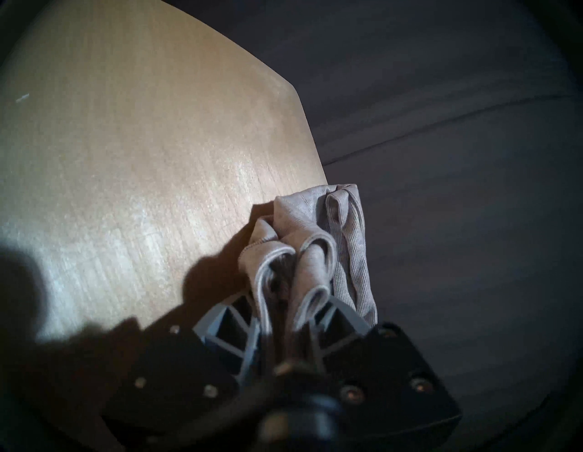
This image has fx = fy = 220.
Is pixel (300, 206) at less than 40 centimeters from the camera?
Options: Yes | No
Yes

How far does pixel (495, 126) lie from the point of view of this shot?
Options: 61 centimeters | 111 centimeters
61 centimeters

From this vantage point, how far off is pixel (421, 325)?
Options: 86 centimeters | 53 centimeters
86 centimeters

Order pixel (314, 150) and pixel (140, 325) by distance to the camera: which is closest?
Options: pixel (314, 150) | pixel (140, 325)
pixel (140, 325)

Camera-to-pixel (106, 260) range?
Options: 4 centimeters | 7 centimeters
7 centimeters

